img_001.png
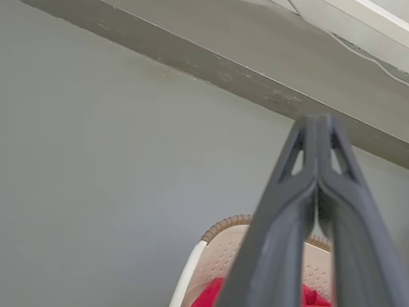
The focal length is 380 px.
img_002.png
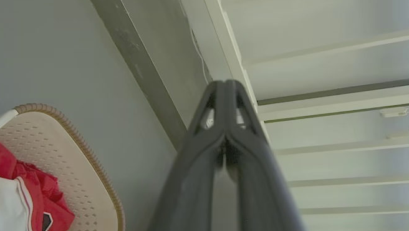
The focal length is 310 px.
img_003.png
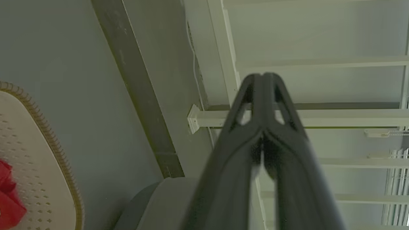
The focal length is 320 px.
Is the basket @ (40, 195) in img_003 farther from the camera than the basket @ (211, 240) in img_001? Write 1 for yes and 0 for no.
1
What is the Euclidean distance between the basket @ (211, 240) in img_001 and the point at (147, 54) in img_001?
Around 0.447 m.
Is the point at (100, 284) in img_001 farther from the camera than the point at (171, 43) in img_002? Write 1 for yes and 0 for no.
0
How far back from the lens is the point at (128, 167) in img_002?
Around 0.765 m.
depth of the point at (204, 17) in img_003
Around 1.030 m.
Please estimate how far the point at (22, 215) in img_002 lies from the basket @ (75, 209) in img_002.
Around 0.108 m.
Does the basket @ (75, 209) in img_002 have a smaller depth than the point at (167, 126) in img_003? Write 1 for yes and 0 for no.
1
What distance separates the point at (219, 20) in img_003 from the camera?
Around 0.807 m.
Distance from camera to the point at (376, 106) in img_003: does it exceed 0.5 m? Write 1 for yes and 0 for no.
1
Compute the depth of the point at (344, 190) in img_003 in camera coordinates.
Around 1.213 m.
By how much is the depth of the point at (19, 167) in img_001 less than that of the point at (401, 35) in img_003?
0.370 m.
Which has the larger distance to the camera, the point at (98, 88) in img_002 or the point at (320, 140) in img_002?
The point at (320, 140) in img_002.
